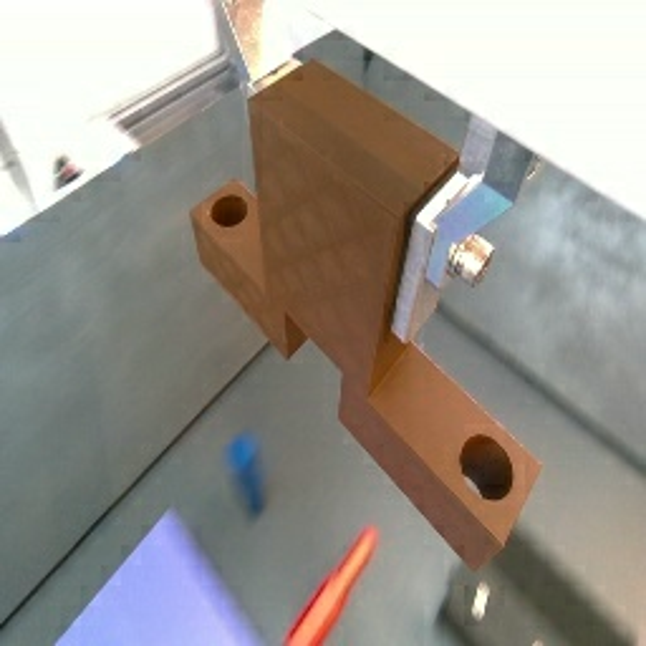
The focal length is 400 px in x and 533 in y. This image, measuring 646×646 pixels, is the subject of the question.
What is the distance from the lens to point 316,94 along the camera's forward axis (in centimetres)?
13.6

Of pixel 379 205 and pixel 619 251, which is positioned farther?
pixel 619 251

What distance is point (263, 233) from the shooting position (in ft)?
0.55

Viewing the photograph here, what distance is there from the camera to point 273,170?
0.14 meters

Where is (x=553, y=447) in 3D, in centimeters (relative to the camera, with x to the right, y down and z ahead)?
(25.3, 9.7, 41.5)

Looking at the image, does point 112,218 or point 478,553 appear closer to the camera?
point 478,553

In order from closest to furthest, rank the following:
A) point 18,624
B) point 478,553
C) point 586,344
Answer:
point 478,553 → point 18,624 → point 586,344

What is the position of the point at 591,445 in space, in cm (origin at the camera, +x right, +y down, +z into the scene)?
(29.3, 9.5, 41.5)

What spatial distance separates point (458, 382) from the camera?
456 mm

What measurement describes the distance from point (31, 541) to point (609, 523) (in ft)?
1.76

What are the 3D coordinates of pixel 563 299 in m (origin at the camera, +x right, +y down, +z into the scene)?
(0.275, -0.022, 0.434)

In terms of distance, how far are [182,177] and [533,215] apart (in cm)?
39.5

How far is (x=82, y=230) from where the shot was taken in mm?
370

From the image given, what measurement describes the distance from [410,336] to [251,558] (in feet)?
0.96

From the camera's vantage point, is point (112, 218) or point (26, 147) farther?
point (26, 147)

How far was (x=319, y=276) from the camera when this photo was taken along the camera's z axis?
0.15 metres

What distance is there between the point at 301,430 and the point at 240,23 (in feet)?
1.11

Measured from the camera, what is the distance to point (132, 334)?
395 millimetres

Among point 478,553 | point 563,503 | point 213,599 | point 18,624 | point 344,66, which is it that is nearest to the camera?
point 478,553

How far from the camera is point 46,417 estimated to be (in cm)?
35.4

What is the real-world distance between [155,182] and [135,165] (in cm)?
2.2

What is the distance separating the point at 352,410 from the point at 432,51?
0.419ft

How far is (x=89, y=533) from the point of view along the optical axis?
14.85 inches
